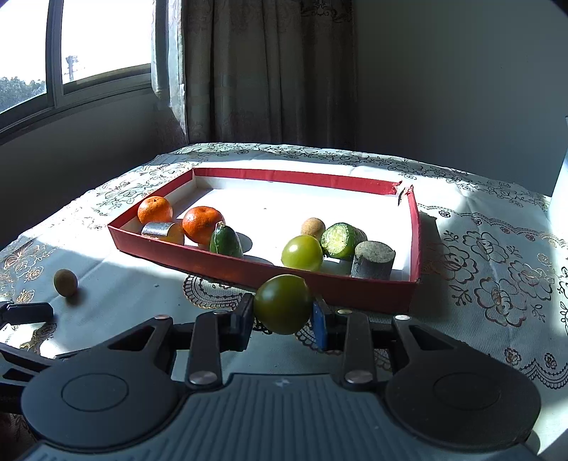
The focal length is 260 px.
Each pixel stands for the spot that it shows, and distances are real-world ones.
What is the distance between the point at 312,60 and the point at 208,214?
3.364 ft

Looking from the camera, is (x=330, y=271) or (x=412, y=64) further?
(x=412, y=64)

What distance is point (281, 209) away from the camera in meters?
0.329

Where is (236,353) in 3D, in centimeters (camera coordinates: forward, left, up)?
(16.7, 3.0, -8.0)

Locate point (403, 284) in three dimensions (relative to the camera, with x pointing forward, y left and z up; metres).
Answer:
(0.165, -0.083, -0.033)

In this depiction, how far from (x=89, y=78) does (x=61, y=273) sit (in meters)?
0.793

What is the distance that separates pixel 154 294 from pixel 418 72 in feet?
4.117

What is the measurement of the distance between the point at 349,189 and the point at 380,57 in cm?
106.2

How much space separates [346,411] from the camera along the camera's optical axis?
0.045m

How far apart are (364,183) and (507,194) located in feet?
1.176

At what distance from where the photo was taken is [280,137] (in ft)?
3.050

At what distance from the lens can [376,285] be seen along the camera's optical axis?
0.170 meters

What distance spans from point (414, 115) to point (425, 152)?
0.178m

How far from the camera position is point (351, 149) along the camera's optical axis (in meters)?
1.268

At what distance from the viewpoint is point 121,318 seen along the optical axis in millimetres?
187

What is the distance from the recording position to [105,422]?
0.034 meters

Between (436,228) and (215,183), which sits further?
(215,183)

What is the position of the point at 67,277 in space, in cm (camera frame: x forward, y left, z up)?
(19.9, 21.3, -4.1)

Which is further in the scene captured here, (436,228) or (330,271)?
(436,228)

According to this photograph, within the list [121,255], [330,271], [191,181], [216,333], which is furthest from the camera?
[191,181]

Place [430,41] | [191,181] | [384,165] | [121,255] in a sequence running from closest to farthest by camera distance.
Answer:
[121,255] < [191,181] < [384,165] < [430,41]

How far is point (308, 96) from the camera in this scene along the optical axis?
1008mm

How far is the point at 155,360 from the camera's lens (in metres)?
0.062
